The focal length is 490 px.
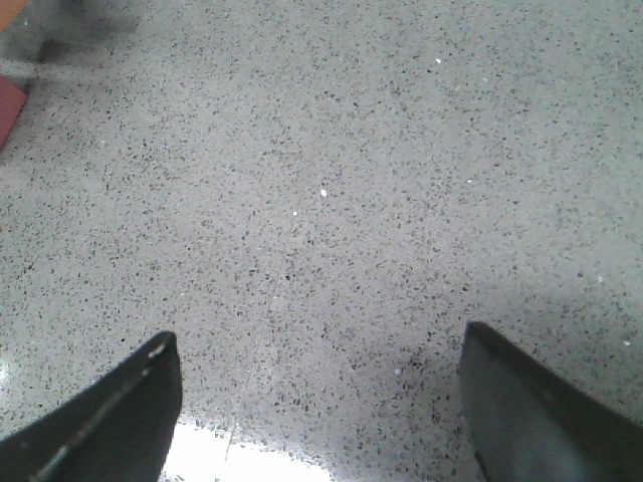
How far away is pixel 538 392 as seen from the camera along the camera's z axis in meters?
0.083

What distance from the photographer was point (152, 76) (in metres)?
0.359

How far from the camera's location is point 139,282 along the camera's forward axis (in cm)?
30.1

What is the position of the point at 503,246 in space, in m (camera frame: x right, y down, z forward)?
(0.098, 0.009, 0.262)

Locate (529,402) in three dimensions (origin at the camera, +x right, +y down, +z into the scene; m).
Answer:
(0.035, 0.028, 0.082)

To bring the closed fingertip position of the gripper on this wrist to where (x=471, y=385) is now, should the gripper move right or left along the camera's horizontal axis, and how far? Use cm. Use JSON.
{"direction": "right", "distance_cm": 3.0}

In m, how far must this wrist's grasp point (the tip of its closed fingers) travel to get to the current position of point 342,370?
0.147

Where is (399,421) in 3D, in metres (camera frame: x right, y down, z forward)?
(0.040, 0.094, 0.243)

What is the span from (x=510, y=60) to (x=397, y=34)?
0.074 metres

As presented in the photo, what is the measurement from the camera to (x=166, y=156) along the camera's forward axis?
13.01 inches

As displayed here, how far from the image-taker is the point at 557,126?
0.280 metres

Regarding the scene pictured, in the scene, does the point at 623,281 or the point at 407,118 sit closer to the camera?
the point at 623,281

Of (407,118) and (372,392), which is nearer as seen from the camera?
(372,392)

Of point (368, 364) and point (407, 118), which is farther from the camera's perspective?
point (407, 118)

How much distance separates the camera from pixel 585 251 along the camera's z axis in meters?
0.253

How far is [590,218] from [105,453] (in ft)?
0.834

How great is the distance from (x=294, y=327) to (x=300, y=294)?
1.9 centimetres

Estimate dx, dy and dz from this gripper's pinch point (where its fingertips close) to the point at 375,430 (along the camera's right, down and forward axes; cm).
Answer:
(2.5, 6.7, 12.8)

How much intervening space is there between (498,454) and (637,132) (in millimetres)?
241

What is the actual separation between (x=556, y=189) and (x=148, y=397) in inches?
9.54

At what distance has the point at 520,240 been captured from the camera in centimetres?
26.2

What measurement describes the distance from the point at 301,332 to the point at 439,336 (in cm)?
7.2

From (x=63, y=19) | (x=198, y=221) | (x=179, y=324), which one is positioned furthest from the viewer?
(x=63, y=19)

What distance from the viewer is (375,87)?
315mm

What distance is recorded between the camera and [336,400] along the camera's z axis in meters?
0.253

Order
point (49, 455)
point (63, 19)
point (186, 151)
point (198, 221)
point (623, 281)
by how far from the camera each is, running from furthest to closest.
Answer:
1. point (63, 19)
2. point (186, 151)
3. point (198, 221)
4. point (623, 281)
5. point (49, 455)

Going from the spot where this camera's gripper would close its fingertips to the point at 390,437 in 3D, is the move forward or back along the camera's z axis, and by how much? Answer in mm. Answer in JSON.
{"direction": "forward", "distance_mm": 125}
